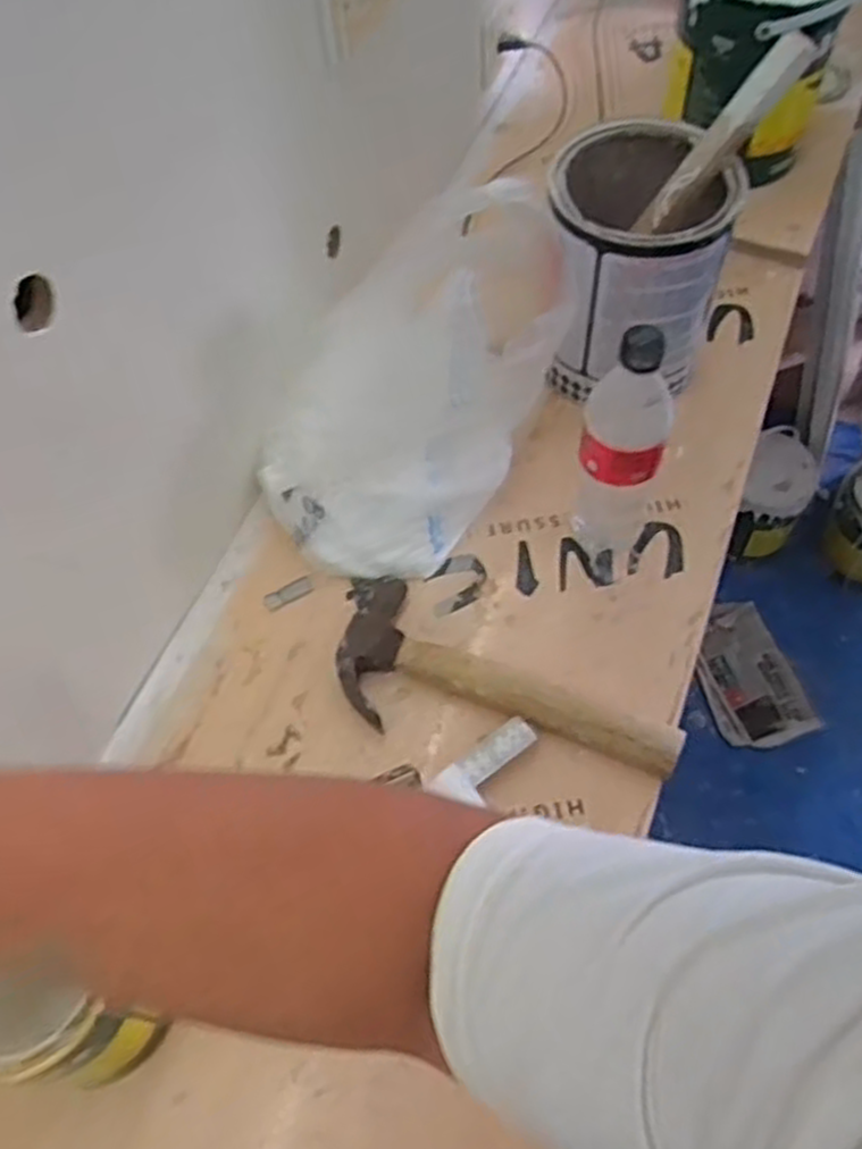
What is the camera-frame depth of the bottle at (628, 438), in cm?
69.8
